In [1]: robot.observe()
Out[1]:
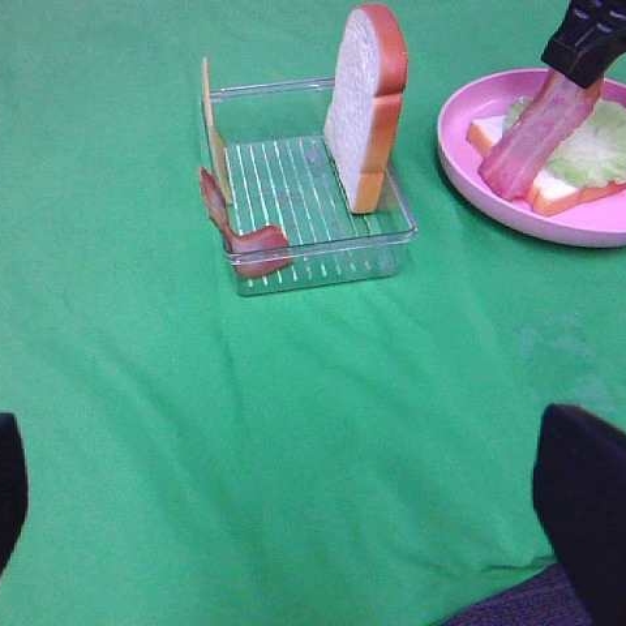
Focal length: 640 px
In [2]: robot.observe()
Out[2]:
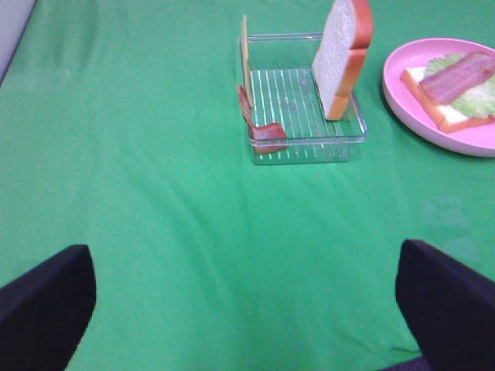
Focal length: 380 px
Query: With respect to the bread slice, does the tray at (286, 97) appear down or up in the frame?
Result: down
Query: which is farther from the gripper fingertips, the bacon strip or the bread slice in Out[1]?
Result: the bacon strip
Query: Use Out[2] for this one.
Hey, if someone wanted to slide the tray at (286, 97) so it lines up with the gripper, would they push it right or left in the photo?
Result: left
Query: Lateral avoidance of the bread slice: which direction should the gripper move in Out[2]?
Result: left
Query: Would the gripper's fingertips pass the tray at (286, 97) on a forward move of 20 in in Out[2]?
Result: yes
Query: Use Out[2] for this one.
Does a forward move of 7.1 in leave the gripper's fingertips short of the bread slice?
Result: yes
